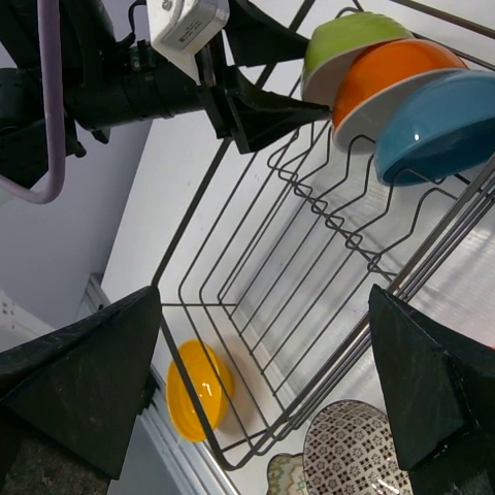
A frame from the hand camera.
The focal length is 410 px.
What forward advance puts the fingertips level with the dish rack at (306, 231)?
9.4 inches
How much reach is still needed along the approach axis to get level with the grey-brown patterned bowl at (348, 448)?
0.7 inches
